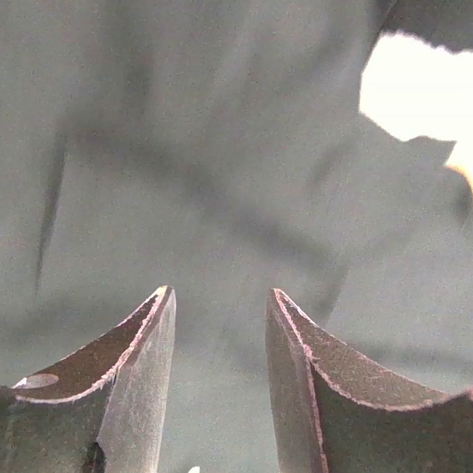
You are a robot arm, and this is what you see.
Q: How far apart are the fingertips and the black fabric @ <125, 148>?
A: Approx. 0.126 m
